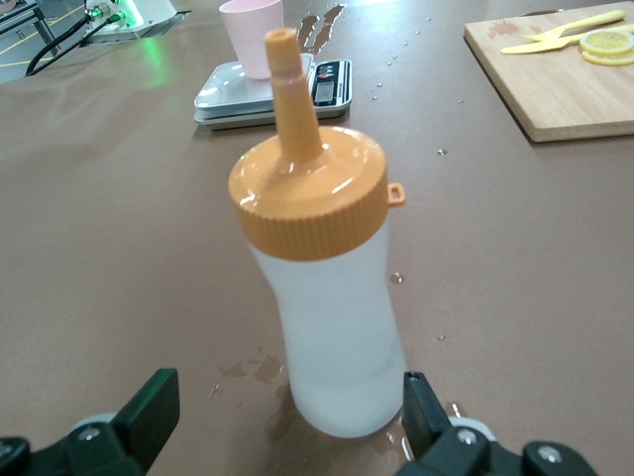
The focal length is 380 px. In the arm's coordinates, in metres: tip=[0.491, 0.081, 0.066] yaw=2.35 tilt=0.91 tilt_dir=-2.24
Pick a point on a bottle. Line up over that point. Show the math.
Bottle: at (313, 197)
Where the gripper would land: (310, 415)
Offset right in the picture ≈ 0.023 m
Offset up in the picture ≈ 0.011 m
Picture right, in the arm's axes = (cos(yaw), sin(yaw)) = (cos(2.35), sin(2.35)) = (-0.703, 0.711)
Picture up, in the arm's axes = (-sin(yaw), cos(yaw)) = (-0.711, -0.703)
Move = offset right * picture right + offset up * picture up = 0.023 * (-0.703, 0.711) + 0.011 * (-0.711, -0.703) = (-0.024, 0.009) m
Goal = tip + move = (0.491, 0.081) + (-0.024, 0.009) = (0.467, 0.090) m
Length of the move = sqrt((-0.024)^2 + 0.009^2) = 0.026 m
Lined up before moving (within 0.02 m)? 0.026 >= 0.02, so no
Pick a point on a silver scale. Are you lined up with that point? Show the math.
Silver scale: at (232, 99)
Where the gripper would land: (310, 415)
Offset right in the picture ≈ -0.099 m
Offset up in the picture ≈ 0.383 m
Picture right, in the arm's axes = (cos(yaw), sin(yaw)) = (cos(2.35), sin(2.35)) = (-0.703, 0.711)
Picture up, in the arm's axes = (-sin(yaw), cos(yaw)) = (-0.711, -0.703)
Move = offset right * picture right + offset up * picture up = -0.099 * (-0.703, 0.711) + 0.383 * (-0.711, -0.703) = (-0.203, -0.340) m
Goal = tip + move = (0.491, 0.081) + (-0.203, -0.340) = (0.288, -0.259) m
Length of the move = sqrt((-0.203)^2 + (-0.340)^2) = 0.396 m
Lined up (within 0.02 m)? 0.396 >= 0.02, so no
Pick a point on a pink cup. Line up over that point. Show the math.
Pink cup: at (250, 19)
Where the gripper would land: (310, 415)
Offset right in the picture ≈ -0.058 m
Offset up in the picture ≈ 0.414 m
Picture right, in the arm's axes = (cos(yaw), sin(yaw)) = (cos(2.35), sin(2.35)) = (-0.703, 0.711)
Picture up, in the arm's axes = (-sin(yaw), cos(yaw)) = (-0.711, -0.703)
Move = offset right * picture right + offset up * picture up = -0.058 * (-0.703, 0.711) + 0.414 * (-0.711, -0.703) = (-0.254, -0.332) m
Goal = tip + move = (0.491, 0.081) + (-0.254, -0.332) = (0.237, -0.251) m
Length of the move = sqrt((-0.254)^2 + (-0.332)^2) = 0.418 m
Lined up before moving (within 0.02 m)? 0.418 >= 0.02, so no
